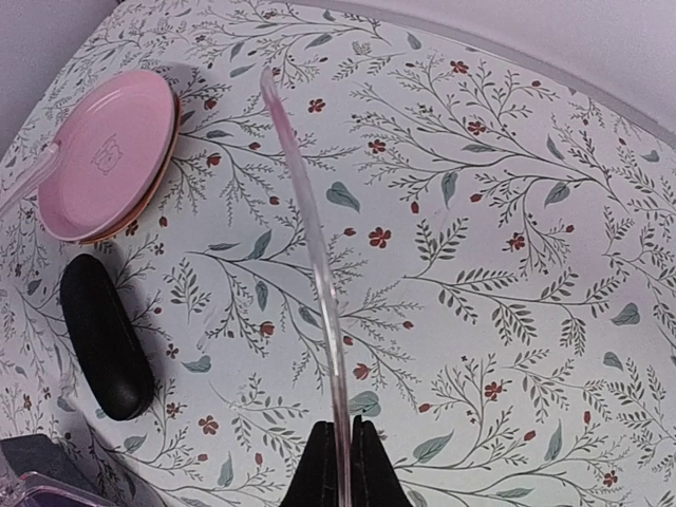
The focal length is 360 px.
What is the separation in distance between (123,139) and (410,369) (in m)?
0.352

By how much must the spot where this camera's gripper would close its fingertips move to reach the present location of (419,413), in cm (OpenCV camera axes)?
(5.5, 6.2, 13.8)

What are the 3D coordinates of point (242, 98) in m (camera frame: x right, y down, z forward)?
(-0.098, -0.154, 0.333)

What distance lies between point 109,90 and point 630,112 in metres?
0.572

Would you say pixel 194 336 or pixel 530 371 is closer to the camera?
pixel 530 371

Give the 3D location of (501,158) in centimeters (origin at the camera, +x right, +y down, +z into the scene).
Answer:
(13.6, -7.7, 27.6)

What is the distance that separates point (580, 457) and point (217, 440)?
11.13 inches

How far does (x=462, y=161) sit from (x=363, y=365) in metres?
0.180

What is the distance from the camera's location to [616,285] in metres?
0.232

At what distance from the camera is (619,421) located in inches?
7.93

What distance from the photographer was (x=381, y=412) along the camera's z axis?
0.236 m

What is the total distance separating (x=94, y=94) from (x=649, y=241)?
1.943 ft

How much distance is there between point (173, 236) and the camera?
0.984ft

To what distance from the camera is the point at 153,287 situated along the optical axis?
0.947 ft

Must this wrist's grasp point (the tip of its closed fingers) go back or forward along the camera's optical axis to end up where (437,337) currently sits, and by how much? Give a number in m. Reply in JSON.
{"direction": "forward", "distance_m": 0.152}

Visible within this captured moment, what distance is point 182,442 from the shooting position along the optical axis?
9.74 inches

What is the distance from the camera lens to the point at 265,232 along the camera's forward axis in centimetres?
28.7

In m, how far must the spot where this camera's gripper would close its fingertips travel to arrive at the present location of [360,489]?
0.030

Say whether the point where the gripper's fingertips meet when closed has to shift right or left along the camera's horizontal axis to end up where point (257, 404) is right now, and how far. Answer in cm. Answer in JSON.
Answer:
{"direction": "left", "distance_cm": 6.3}

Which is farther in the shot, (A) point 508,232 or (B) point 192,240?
(B) point 192,240

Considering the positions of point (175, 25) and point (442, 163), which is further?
point (175, 25)

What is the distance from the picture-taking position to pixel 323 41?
13.46 inches

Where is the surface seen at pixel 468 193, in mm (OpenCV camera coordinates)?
(102, -45, 271)

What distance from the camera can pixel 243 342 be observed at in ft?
0.866

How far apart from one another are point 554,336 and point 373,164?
0.198 meters
